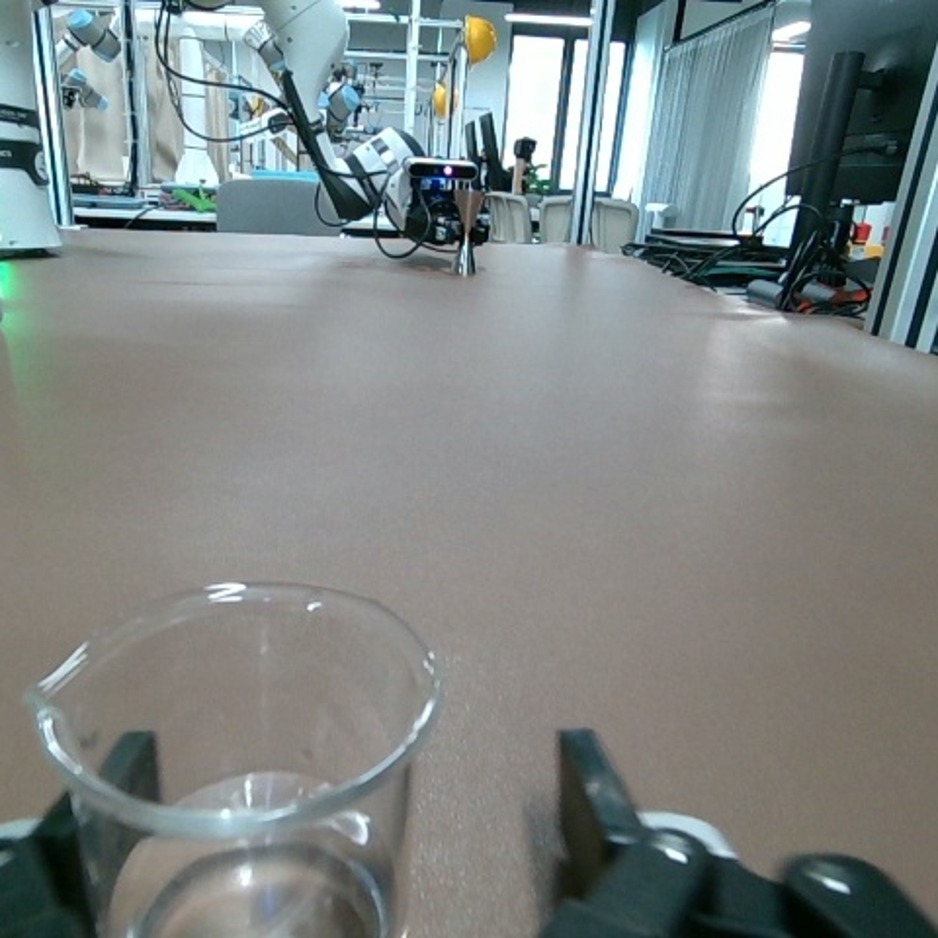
The distance from the fingertips to the cup seen at (284, 698) is 2.3 centimeters.
